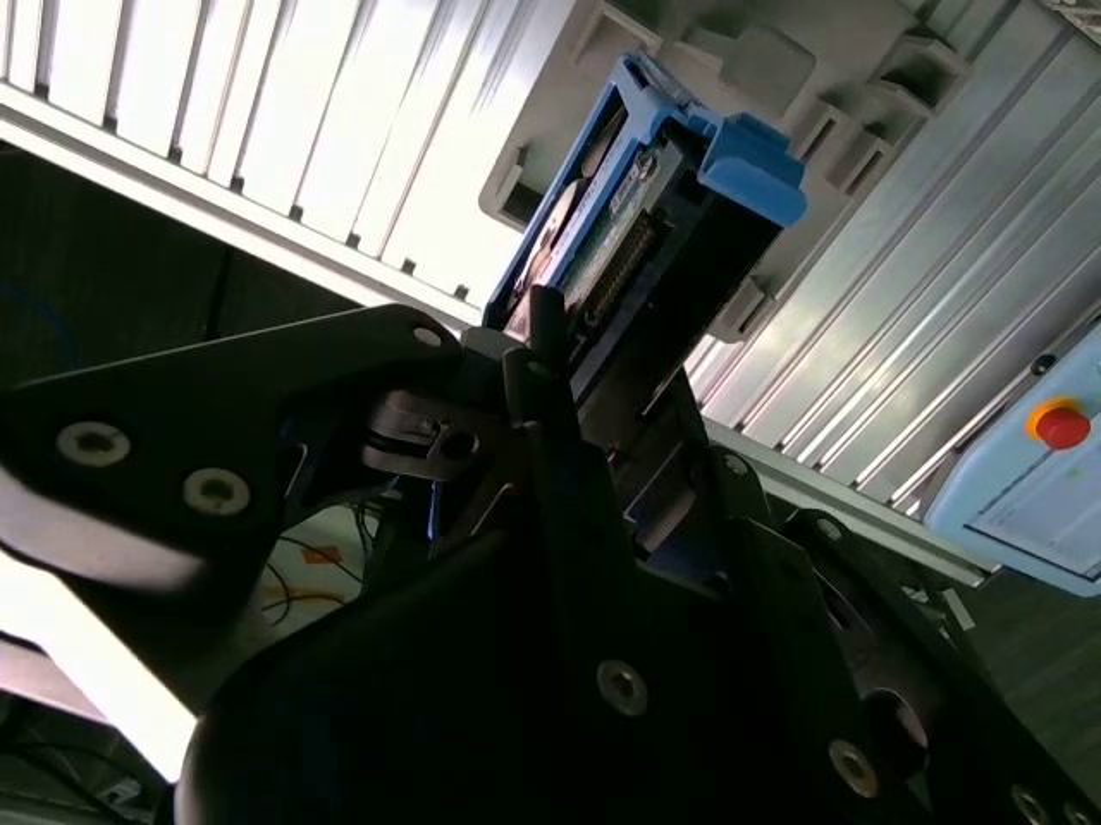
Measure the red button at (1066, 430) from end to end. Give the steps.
True size ≈ 3.1 cm
Opposite edges: (1048, 412), (1080, 444)
Size in the image = √((1080 - 1048)² + (444 - 412)²) = 45 px
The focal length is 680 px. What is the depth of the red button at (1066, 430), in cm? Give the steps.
Depth = focal length × true size / size in the image = 680 × 3.1 / 45 = 46.8 cm
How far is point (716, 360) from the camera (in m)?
0.50
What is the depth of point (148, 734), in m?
0.07
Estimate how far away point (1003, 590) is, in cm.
185.7
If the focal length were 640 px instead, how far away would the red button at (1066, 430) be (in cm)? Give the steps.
Depth = focal length × true size / size in the image = 640 × 3.1 / 45 = 44.1 cm
